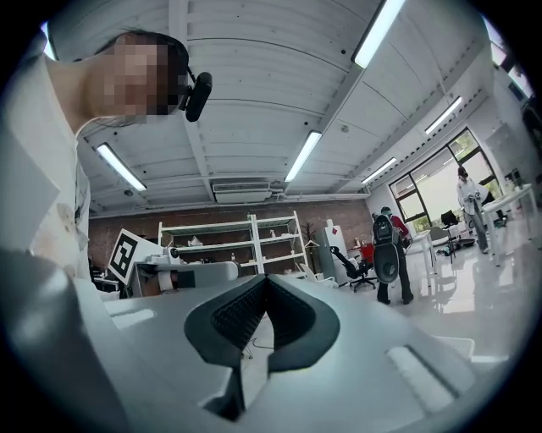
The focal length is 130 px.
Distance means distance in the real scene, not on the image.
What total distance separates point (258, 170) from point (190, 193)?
181.0 cm

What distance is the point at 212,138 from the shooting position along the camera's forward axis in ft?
5.576

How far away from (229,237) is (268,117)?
2.570m

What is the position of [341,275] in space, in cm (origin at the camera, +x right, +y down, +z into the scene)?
(168.5, 149.1, 263.1)

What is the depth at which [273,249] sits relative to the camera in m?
3.141

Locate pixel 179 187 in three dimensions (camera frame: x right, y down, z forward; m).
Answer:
(-2.110, -0.582, 2.566)

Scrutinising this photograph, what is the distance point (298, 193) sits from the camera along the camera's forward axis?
398.1 centimetres

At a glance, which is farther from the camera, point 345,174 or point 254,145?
point 345,174

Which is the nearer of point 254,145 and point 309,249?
point 254,145

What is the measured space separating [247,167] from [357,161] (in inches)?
109.42

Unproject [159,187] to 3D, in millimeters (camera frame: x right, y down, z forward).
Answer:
(-2547, -579, 2374)

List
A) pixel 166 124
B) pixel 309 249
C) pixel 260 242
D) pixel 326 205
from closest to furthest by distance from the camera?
pixel 166 124 < pixel 260 242 < pixel 309 249 < pixel 326 205

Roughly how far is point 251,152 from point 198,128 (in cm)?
97.7

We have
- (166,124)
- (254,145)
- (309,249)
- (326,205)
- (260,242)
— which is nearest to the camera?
(166,124)

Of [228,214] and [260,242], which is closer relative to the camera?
[260,242]

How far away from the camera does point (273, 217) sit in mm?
3460

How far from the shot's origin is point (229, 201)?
3074 mm

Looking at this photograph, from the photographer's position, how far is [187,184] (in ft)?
8.420

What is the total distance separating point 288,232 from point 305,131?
7.901 feet

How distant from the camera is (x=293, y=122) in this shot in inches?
66.48

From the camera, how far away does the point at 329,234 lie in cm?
299.4

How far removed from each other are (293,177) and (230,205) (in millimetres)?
1741

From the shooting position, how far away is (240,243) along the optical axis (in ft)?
8.004
